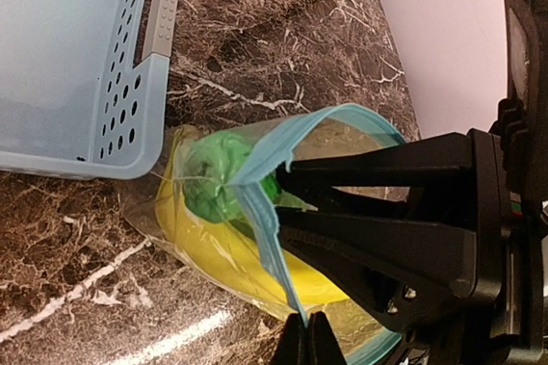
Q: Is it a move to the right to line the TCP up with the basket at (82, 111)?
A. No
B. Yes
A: A
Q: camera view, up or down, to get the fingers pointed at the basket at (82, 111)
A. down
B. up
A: B
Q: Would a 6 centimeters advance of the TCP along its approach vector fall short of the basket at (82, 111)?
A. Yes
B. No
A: A
